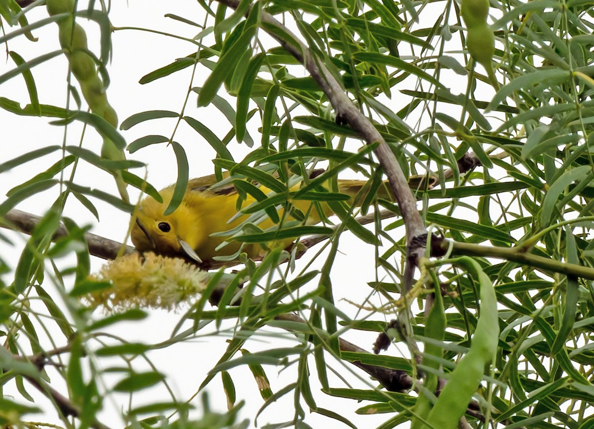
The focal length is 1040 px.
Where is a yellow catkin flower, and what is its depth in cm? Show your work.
Pixel: (148, 283)
Opposite edges: (86, 297), (207, 278)
Apparent span = sqrt((207 - 86)^2 + (297 - 278)^2) = 122 px
Physical span ≈ 4.2 cm
Distance = focal length * physical span / apparent span = 1040 * 4.2 / 122 = 35.8 cm
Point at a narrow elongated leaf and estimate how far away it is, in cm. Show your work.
Pixel: (180, 179)
Opposite edges: (174, 211), (180, 145)
Apparent span = sqrt((180 - 174)^2 + (211 - 145)^2) = 66 px
Physical span ≈ 3.1 cm
Distance = focal length * physical span / apparent span = 1040 * 3.1 / 66 = 48.8 cm
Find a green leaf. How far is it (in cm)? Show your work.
Pixel: (283, 234)
Opposite edges: (234, 239), (332, 229)
Apparent span = sqrt((332 - 234)^2 + (239 - 229)^2) = 99 px
Physical span ≈ 4.3 cm
Distance = focal length * physical span / apparent span = 1040 * 4.3 / 99 = 45.2 cm
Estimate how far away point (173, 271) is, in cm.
36.2
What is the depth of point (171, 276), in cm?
35.9
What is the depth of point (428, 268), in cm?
37.6
